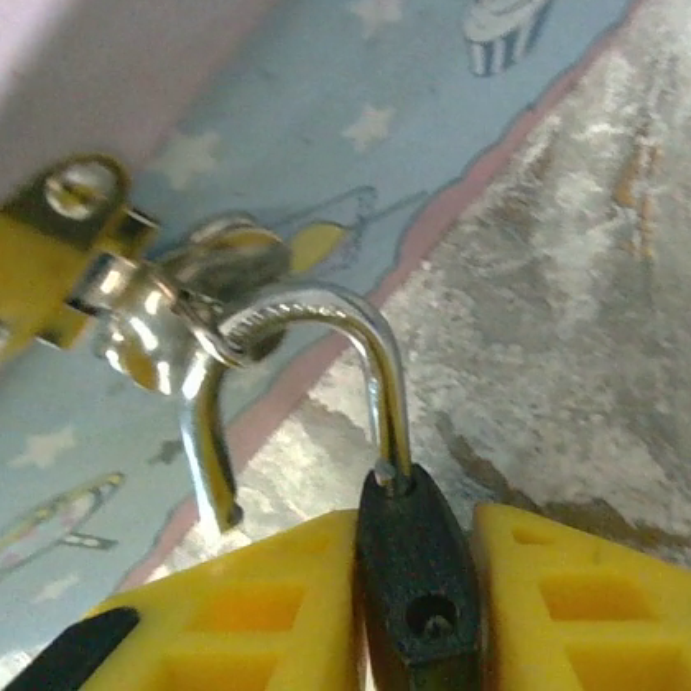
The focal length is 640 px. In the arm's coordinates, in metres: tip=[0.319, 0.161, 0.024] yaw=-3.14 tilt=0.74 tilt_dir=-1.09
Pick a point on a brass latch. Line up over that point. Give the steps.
Brass latch: pixel (4, 272)
Going straight down, the gripper lands at: (424, 540)
Gap right in the image ~ -0.016 m
Gap up in the image ~ 0.030 m
Image right, in the arm's axes = (cos(yaw), sin(yaw)) = (cos(-3.14), sin(-3.14)) = (-1.000, -0.002)
Image up, in the arm's axes = (-sin(yaw), cos(yaw)) = (0.002, -1.000)
Move = gap right * image right + gap up * image up = -0.016 * (-1.000, -0.002) + 0.030 * (0.002, -1.000) = (0.016, -0.030) m
Goal = tip + move = (0.319, 0.161) + (0.016, -0.030) = (0.335, 0.131) m
Distance to move = sqrt(0.016**2 + (-0.030)**2) = 0.034 m
Lined up already (within 0.02 m)? 0.034 >= 0.02, so no
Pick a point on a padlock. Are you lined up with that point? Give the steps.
Padlock: pixel (413, 606)
Going straight down, the gripper lands at: (424, 540)
Gap right in the image ~ 0.008 m
Gap up in the image ~ -0.004 m
Image right, in the arm's axes = (cos(yaw), sin(yaw)) = (cos(-3.14), sin(-3.14)) = (-1.000, -0.002)
Image up, in the arm's axes = (-sin(yaw), cos(yaw)) = (0.002, -1.000)
Move = gap right * image right + gap up * image up = 0.008 * (-1.000, -0.002) + (-0.004) * (0.002, -1.000) = (-0.008, 0.004) m
Goal = tip + move = (0.319, 0.161) + (-0.008, 0.004) = (0.311, 0.165) m
Distance to move = sqrt((-0.008)**2 + 0.004**2) = 0.009 m
Lined up (within 0.02 m)? 0.009 < 0.02, so yes
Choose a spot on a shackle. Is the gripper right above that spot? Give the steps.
Shackle: pixel (357, 319)
Going straight down, the gripper lands at: (424, 540)
Gap right in the image ~ 0.002 m
Gap up in the image ~ 0.028 m
Image right, in the arm's axes = (cos(yaw), sin(yaw)) = (cos(-3.14), sin(-3.14)) = (-1.000, -0.002)
Image up, in the arm's axes = (-sin(yaw), cos(yaw)) = (0.002, -1.000)
Move = gap right * image right + gap up * image up = 0.002 * (-1.000, -0.002) + 0.028 * (0.002, -1.000) = (-0.002, -0.028) m
Goal = tip + move = (0.319, 0.161) + (-0.002, -0.028) = (0.317, 0.133) m
Distance to move = sqrt((-0.002)**2 + (-0.028)**2) = 0.028 m
Lined up (within 0.02 m)? 0.028 >= 0.02, so no
